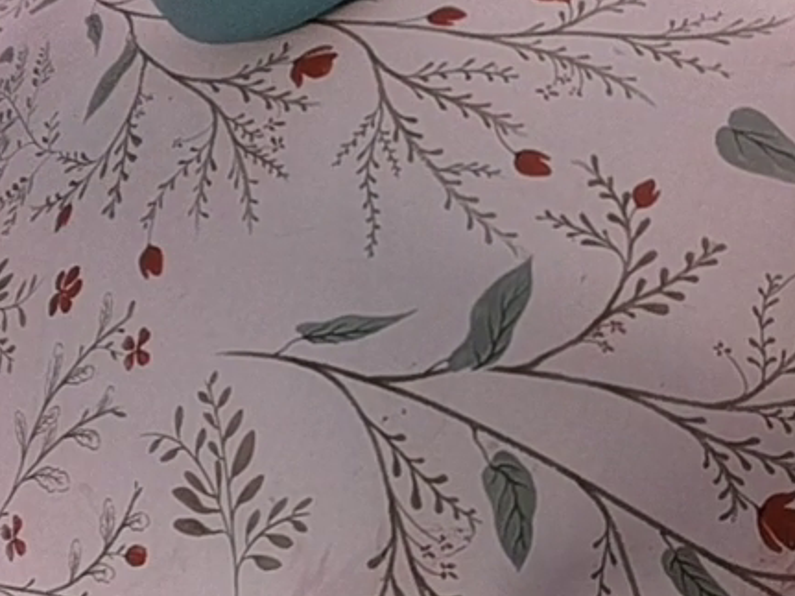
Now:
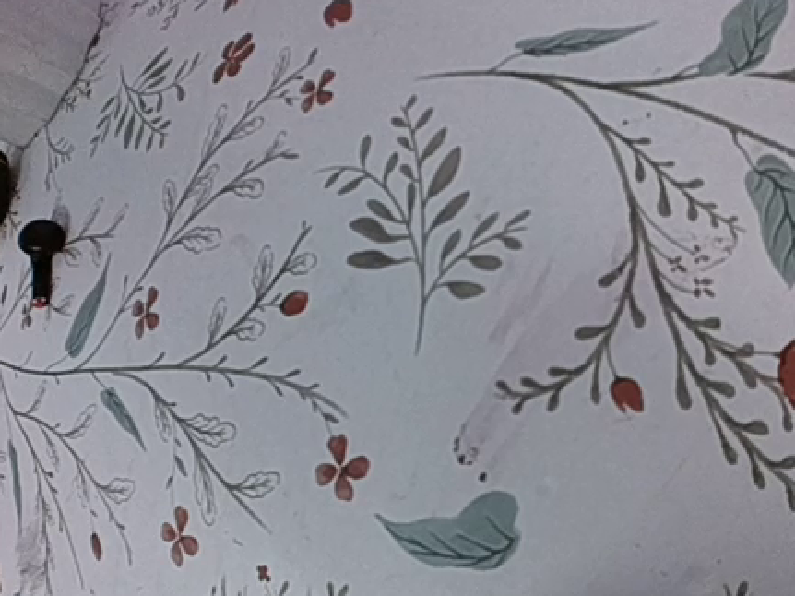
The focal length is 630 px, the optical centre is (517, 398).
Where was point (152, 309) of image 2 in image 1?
[18, 535]
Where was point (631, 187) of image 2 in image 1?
[390, 481]
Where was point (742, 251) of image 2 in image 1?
[479, 540]
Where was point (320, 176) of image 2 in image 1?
[144, 439]
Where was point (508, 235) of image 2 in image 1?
[296, 518]
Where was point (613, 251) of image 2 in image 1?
[377, 538]
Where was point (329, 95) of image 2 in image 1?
[146, 355]
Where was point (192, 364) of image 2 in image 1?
[60, 594]
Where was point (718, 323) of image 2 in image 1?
out of view
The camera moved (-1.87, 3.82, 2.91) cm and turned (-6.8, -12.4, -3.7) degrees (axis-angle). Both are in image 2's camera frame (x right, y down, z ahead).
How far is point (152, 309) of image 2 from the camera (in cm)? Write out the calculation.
Same point in image 1: (18, 535)
Lens distortion: too large to triangulate
Depth by eye: about 15.1 cm
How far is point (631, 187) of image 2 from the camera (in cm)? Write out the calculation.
Same point in image 1: (390, 481)
Lens distortion: too large to triangulate
Depth by eye: about 10.6 cm
